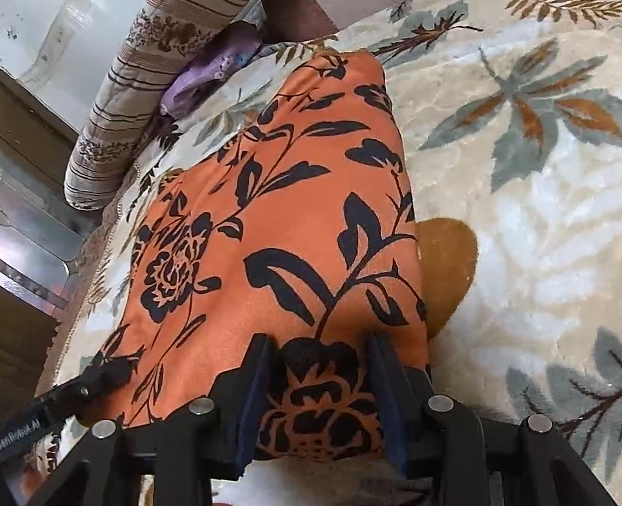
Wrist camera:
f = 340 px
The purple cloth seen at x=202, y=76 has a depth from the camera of 47.1 centimetres.
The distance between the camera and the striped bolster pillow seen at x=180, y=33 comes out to 38.8 centimetres.
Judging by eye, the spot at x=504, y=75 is 19.9 centimetres from the camera.
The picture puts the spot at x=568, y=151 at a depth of 14.5 centimetres.
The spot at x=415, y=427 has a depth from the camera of 7.1 centimetres.
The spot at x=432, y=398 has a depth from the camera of 7.7 centimetres.
